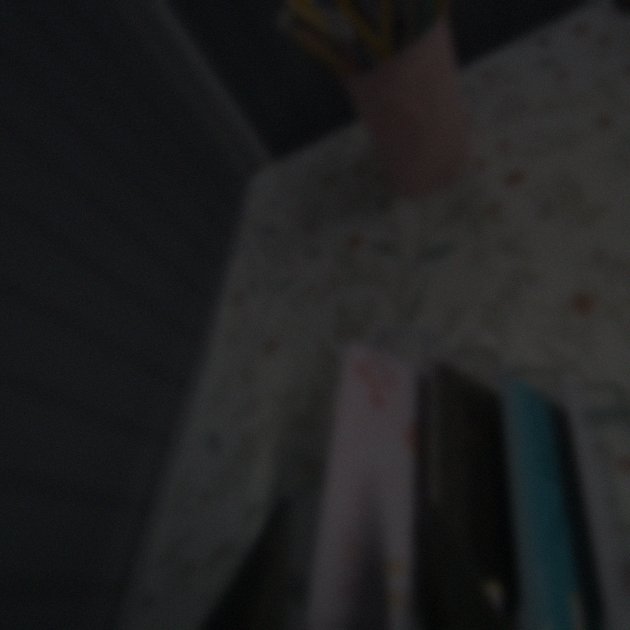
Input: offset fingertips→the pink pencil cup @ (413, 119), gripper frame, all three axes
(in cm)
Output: Getting the fingertips onto the pink pencil cup @ (413, 119) requires moving 5.5 centimetres right, 9.2 centimetres up and 26.1 centimetres forward.
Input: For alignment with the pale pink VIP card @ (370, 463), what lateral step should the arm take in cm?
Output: In the left-right direction, the pale pink VIP card @ (370, 463) is displaced from the claw by 0.8 centimetres right.
